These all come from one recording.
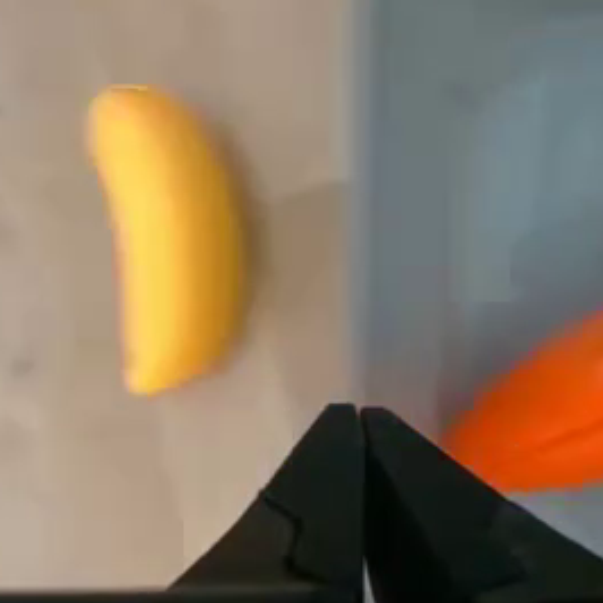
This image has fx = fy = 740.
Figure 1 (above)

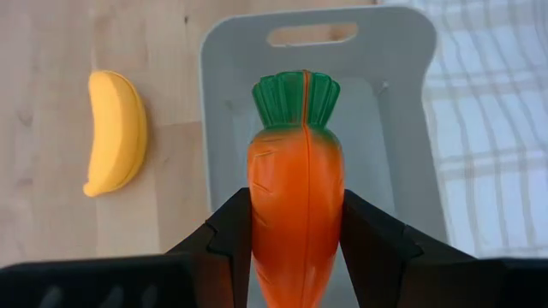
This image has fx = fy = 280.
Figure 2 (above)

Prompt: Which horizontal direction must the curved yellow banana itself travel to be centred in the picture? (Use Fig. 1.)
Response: right

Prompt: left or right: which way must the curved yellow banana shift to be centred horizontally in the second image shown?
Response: right

